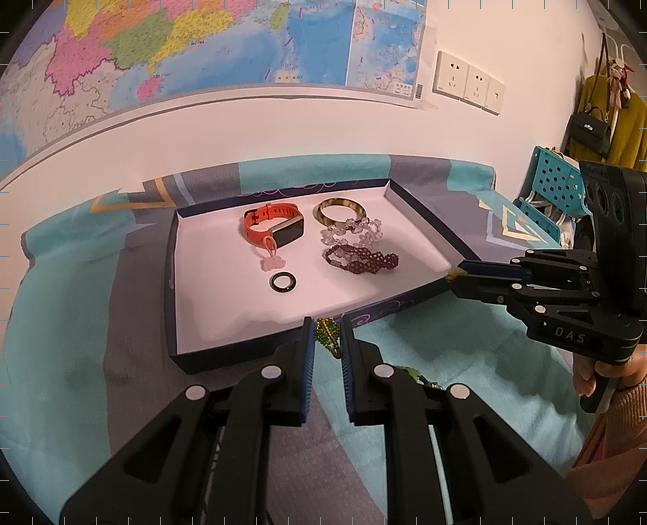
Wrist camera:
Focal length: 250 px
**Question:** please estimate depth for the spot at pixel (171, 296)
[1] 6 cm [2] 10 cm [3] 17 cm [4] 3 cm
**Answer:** [3] 17 cm

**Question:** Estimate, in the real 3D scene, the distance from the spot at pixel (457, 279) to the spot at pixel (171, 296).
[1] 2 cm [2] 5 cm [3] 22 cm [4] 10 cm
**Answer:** [3] 22 cm

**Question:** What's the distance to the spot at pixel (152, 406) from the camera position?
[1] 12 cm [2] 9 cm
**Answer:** [1] 12 cm

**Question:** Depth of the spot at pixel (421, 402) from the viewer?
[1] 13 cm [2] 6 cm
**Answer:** [2] 6 cm

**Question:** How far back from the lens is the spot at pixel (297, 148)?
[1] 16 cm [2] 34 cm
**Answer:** [2] 34 cm

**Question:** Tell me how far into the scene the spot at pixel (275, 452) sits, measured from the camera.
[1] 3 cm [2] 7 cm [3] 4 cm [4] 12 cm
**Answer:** [4] 12 cm

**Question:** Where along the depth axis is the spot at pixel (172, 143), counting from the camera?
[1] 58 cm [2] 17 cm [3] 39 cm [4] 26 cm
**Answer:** [4] 26 cm

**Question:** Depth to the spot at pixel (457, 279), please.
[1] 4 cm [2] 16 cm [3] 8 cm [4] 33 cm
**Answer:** [2] 16 cm

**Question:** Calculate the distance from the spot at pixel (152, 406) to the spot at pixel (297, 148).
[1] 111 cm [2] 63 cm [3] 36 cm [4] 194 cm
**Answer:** [3] 36 cm

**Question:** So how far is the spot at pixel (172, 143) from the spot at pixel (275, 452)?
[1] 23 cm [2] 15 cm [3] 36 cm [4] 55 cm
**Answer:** [3] 36 cm

